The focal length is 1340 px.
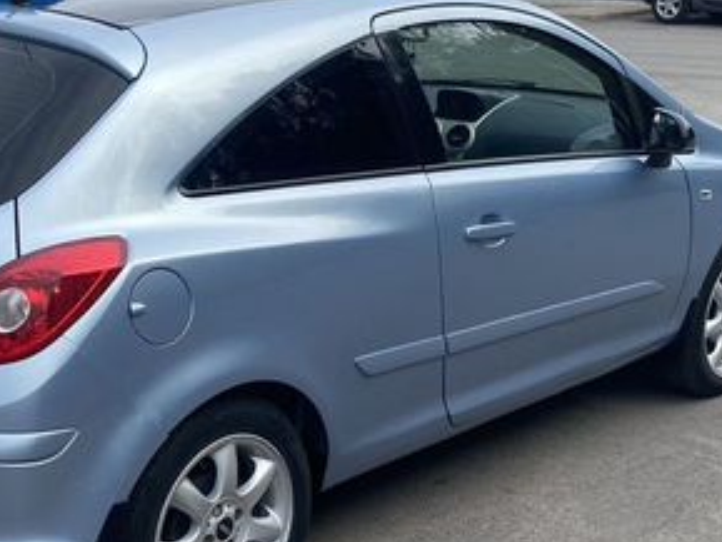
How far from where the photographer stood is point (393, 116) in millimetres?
3906

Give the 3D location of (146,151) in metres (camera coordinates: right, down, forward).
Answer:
(-0.52, -0.29, 3.24)

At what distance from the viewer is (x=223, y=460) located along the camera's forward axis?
3390 millimetres

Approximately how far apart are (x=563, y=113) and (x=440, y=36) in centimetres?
70

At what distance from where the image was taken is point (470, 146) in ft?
13.8

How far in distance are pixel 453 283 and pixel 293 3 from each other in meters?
0.94

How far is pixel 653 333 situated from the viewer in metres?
5.05

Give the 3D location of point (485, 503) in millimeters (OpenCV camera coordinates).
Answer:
(407, 763, 4432)

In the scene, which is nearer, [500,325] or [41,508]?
[41,508]

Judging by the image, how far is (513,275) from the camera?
4247mm

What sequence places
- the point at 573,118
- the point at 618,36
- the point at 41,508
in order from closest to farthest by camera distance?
1. the point at 41,508
2. the point at 573,118
3. the point at 618,36

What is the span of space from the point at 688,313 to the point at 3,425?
3077 mm

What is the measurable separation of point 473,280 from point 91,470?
1472 mm

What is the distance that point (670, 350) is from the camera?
5339 mm

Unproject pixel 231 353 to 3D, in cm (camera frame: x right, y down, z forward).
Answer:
(-32, 20, 331)

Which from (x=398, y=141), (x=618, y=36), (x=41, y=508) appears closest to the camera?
(x=41, y=508)

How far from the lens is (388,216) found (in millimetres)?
3785

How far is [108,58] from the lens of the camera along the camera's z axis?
3333 millimetres

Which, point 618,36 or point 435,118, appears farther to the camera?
point 618,36

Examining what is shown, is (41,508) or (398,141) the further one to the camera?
(398,141)

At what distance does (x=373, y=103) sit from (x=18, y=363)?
137 cm

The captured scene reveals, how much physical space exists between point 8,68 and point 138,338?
2.77ft

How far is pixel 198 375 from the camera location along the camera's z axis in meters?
3.23
